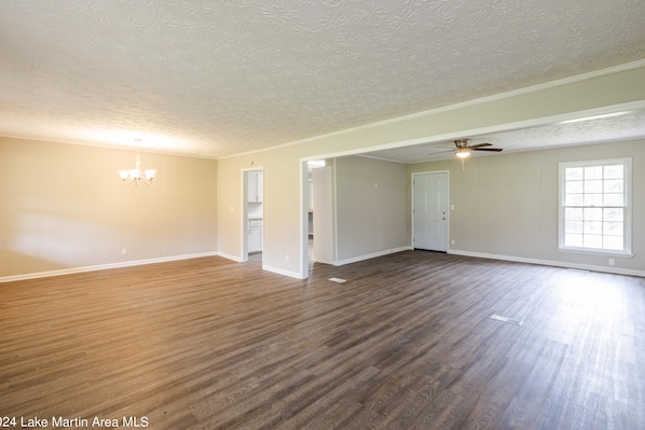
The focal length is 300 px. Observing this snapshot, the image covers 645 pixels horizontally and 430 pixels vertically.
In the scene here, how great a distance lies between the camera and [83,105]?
3.44 meters

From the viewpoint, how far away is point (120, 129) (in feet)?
15.2

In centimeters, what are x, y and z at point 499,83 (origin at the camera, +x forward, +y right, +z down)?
(281, 169, -125)

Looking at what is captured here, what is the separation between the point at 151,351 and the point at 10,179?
16.1ft

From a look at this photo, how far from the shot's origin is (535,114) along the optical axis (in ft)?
9.42

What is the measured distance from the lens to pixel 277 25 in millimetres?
1884

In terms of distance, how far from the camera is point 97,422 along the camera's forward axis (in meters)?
1.98

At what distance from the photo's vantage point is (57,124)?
436 cm

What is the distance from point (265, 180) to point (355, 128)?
2579mm

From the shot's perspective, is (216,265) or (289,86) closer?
(289,86)

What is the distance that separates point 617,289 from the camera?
474 cm

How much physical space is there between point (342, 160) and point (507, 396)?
5282 mm

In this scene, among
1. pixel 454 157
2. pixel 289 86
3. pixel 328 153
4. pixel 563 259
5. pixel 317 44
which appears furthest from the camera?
pixel 454 157

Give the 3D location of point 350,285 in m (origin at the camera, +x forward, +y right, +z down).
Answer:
(5.12, 0.48, 1.20)

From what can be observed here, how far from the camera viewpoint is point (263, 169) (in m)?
6.36

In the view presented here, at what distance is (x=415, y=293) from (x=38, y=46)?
4.96 metres

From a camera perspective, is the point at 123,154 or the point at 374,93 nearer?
the point at 374,93

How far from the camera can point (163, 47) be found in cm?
216

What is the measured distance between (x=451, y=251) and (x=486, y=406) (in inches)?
249

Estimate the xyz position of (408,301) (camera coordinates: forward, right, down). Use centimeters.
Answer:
(431, 124, 125)

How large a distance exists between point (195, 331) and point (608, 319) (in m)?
4.90

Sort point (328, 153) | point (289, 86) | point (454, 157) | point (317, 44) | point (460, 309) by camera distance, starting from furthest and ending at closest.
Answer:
point (454, 157)
point (328, 153)
point (460, 309)
point (289, 86)
point (317, 44)

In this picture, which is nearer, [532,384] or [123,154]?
[532,384]
